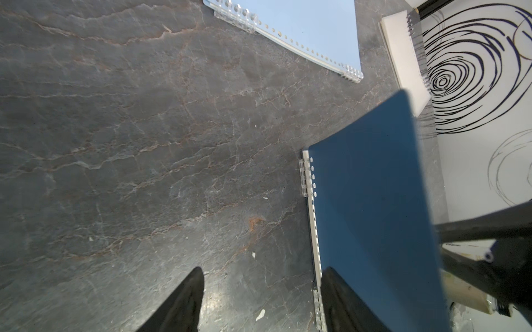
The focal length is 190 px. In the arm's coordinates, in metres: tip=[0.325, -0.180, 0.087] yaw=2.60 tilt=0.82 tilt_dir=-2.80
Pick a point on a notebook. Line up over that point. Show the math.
Notebook: at (311, 28)
Spot straight below the gripper: (212, 241)
Gap right in the image ≈ 0.125 m
Gap up in the image ≈ 0.249 m
Image right, in the arm's axes = (cos(yaw), sin(yaw)) = (cos(2.60), sin(2.60)) = (-0.857, 0.516)
Image up, in the arm's axes = (-sin(yaw), cos(yaw)) = (-0.516, -0.857)
Move = gap right · image right + gap up · image up = 0.125 · (-0.857, 0.516) + 0.249 · (-0.516, -0.857) = (-0.236, -0.149) m
New position = tip + move = (0.325, -0.180) + (-0.236, -0.149) = (0.089, -0.329) m
Length of the move = √((-0.236)² + (-0.149)²) = 0.279 m
Already lined up (within 0.02 m)? 0.279 ≥ 0.02, so no
